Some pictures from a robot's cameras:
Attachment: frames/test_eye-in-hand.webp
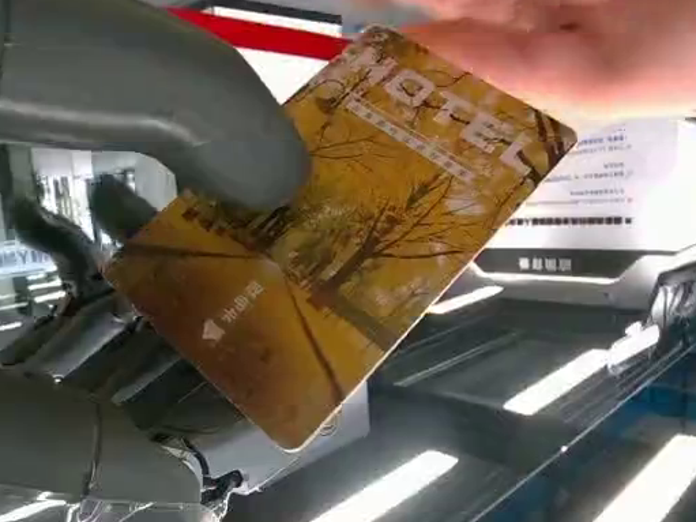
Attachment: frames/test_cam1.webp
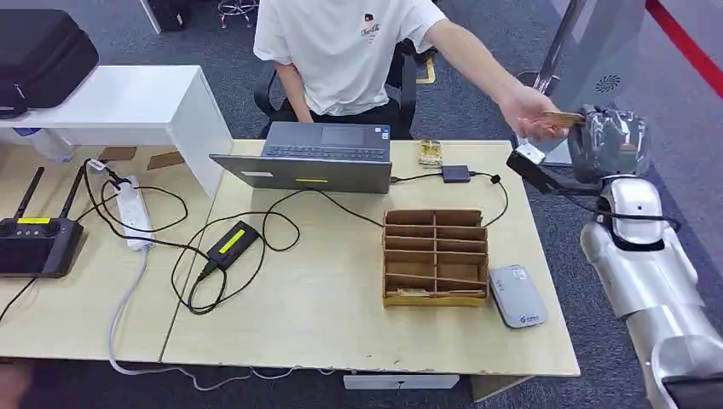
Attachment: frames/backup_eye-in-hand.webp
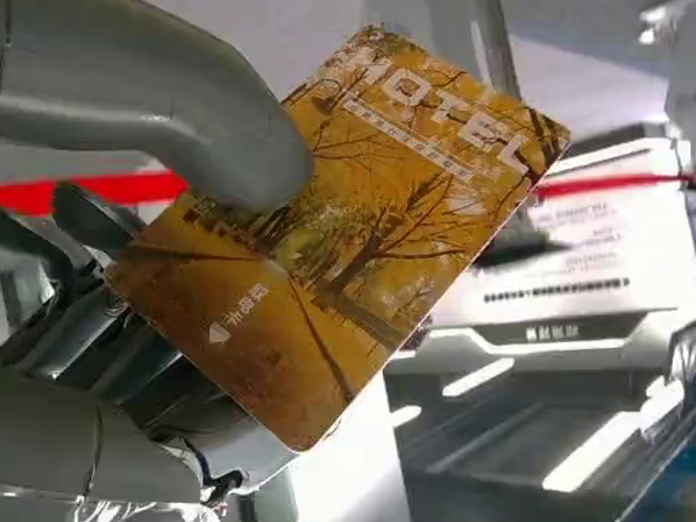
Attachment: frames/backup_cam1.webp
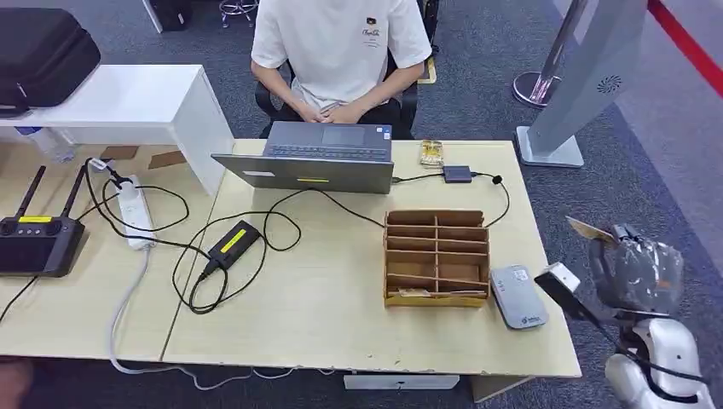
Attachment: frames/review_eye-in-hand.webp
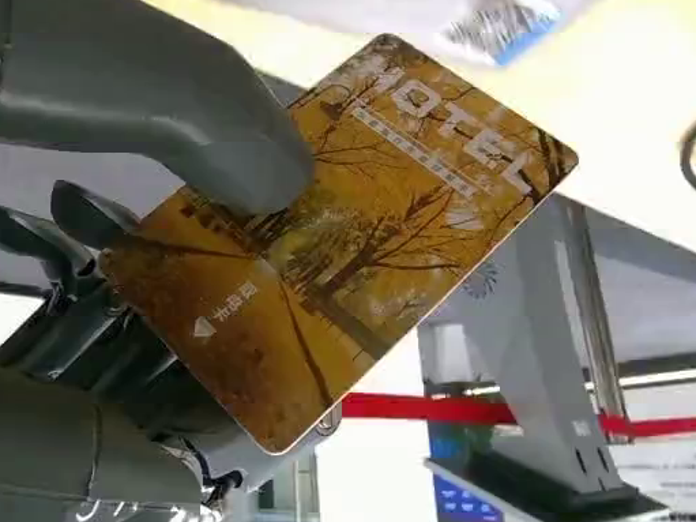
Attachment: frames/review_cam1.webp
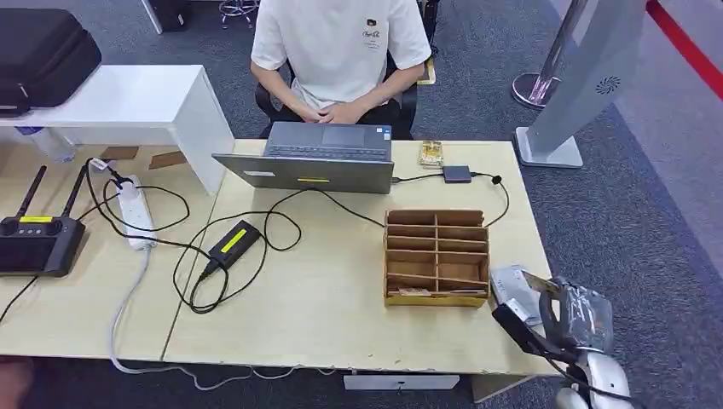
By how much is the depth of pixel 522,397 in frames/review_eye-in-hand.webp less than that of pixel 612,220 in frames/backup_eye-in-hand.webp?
6.19 m

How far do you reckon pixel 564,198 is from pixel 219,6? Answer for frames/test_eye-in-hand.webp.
5.69 m

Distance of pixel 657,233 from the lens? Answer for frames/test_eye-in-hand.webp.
7.19 m

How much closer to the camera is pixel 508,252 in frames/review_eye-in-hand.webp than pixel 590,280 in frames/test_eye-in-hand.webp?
6.27 m

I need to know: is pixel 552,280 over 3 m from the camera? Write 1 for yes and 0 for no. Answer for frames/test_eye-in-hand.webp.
1

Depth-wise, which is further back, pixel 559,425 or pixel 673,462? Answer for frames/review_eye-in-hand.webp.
pixel 673,462

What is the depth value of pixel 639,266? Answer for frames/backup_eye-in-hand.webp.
7.39 m

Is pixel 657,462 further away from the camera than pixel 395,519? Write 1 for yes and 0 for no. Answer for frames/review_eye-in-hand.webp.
1

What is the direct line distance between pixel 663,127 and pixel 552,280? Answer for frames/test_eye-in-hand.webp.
2.17 m

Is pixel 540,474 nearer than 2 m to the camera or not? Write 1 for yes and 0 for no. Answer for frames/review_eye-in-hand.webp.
1

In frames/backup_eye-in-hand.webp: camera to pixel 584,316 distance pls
7.80 m

